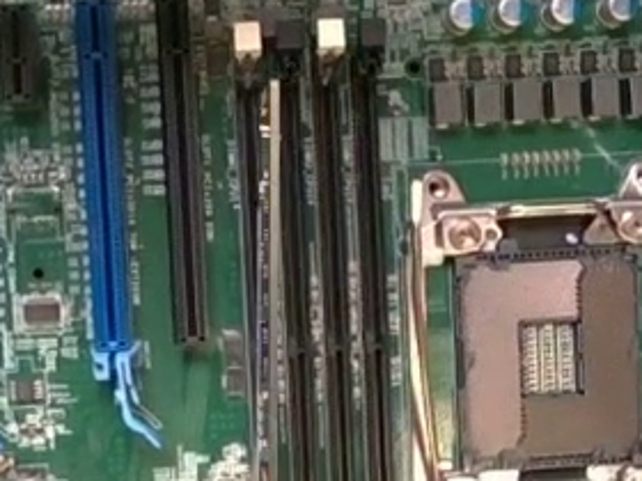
how far is it the spot at pixel (521, 14) to the spot at pixel (324, 388)
[A] 22.5 centimetres
[B] 11.0 centimetres
[C] 5.4 centimetres
Answer:
B
What's the depth to the spot at pixel (264, 152)?
[A] 15.4 centimetres
[B] 23.7 centimetres
Answer:
B
How far from the camera would you say the spot at pixel (526, 227) is?
[A] 9.8 centimetres
[B] 25.0 centimetres
[C] 39.9 centimetres
[D] 15.6 centimetres
Answer:
B
Quick check: how far is the spot at pixel (209, 200) from the spot at pixel (264, 152)?
[A] 1.9 centimetres
[B] 0.9 centimetres
Answer:
A
What's the camera's distance to the spot at pixel (556, 14)?
[A] 24.0 centimetres
[B] 41.1 centimetres
Answer:
A
What's the depth of the spot at pixel (324, 388) in this frame?
[A] 24.3 centimetres
[B] 37.6 centimetres
Answer:
A
Find the distance between the spot at pixel (521, 14) and the camera.
[A] 47.2 centimetres
[B] 23.9 centimetres
Answer:
B
